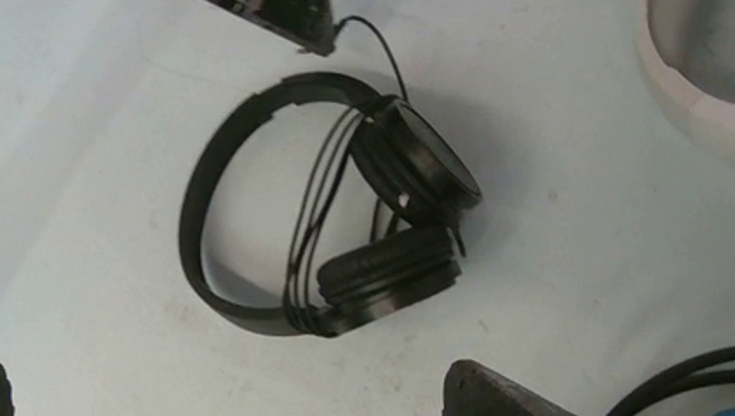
<question>Checking: how far is the spot at pixel <110, 72> from my camera right now? Report lengths in mm.</question>
<answer>527 millimeters</answer>
<question>How far does the spot at pixel <46, 395> lie from the point of view of this shot? Report lengths in mm.</question>
<answer>433 millimeters</answer>
<question>Tell me how far into the scene the spot at pixel <603, 369> sits, measured from the camera. Report lengths in mm.</question>
<answer>374 millimeters</answer>
<question>Estimate how far from the lens the spot at pixel <349, 263> is. Report lengths in mm.</question>
<answer>362 millimeters</answer>
<question>Tell me the distance between the camera and the spot at pixel <284, 16>. Report lengths in mm.</question>
<answer>392 millimeters</answer>
